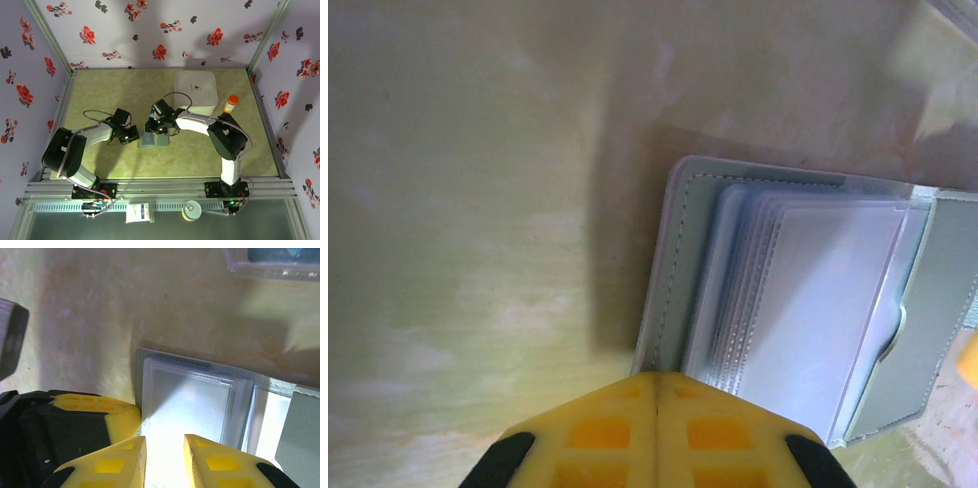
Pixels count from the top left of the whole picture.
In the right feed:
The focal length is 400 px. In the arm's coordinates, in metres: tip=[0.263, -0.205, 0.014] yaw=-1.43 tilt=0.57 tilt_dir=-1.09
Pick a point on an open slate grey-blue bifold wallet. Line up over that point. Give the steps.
Open slate grey-blue bifold wallet: pixel (806, 295)
Going straight down, the gripper lands at: (657, 368)
Gap right in the image ~ 0.036 m
Gap up in the image ~ 0.015 m
Image right, in the arm's axes = (cos(yaw), sin(yaw)) = (cos(-1.43), sin(-1.43)) = (0.140, -0.990)
Image up, in the arm's axes = (-sin(yaw), cos(yaw)) = (0.990, 0.140)
Move = gap right * image right + gap up * image up = 0.036 * (0.140, -0.990) + 0.015 * (0.990, 0.140) = (0.020, -0.034) m
Target = tip + move = (0.263, -0.205) + (0.020, -0.034) = (0.283, -0.239) m
Distance to move = sqrt(0.020**2 + (-0.034)**2) = 0.039 m
Already lined up (within 0.02 m)? 0.039 >= 0.02, so no
